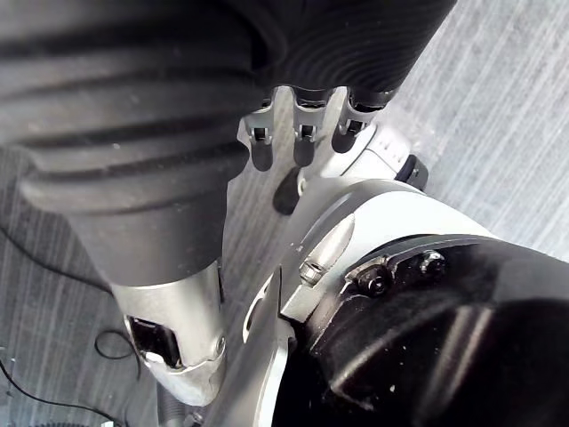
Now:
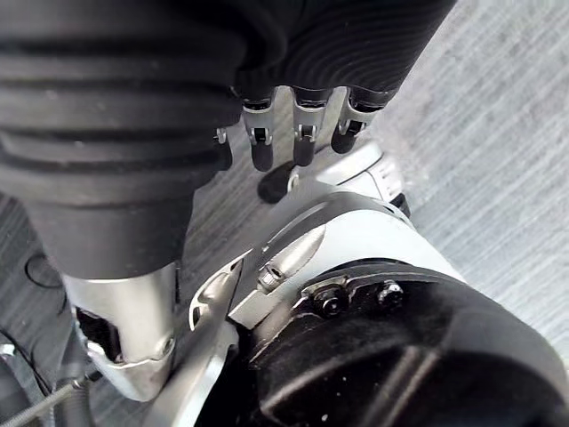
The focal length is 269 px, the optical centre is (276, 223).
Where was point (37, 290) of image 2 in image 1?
[112, 363]
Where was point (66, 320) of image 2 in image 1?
[146, 382]
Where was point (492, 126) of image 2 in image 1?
[481, 58]
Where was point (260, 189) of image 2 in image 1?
[276, 205]
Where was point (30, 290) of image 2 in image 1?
[106, 365]
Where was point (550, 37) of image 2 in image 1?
out of view
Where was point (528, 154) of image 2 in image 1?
[528, 70]
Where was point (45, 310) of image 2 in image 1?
[125, 379]
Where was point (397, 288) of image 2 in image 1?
moved
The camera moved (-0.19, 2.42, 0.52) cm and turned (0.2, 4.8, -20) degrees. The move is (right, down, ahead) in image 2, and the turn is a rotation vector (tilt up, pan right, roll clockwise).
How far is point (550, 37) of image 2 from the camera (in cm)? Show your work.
In image 1: out of view, so can't triangulate
Depth ≈ 47.4 cm
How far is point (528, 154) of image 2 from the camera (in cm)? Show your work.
In image 1: (528, 70)
Lens distortion: small
Without the rotation = (528, 70) rotated by (-0.2, -4.8, 20) degrees = (522, 167)
Disparity in y = 167 - 154 = 13 px
Pixels from centre = 167 - 223 = -56 px
Depth = (focal length * move down - pixels from centre * move ahead) / disparity = (269 * 2.42 - (-56) * 0.52) / 13 = (650.98 - (-29.12)) / 13 = 680.1 / 13 = 52.3 cm
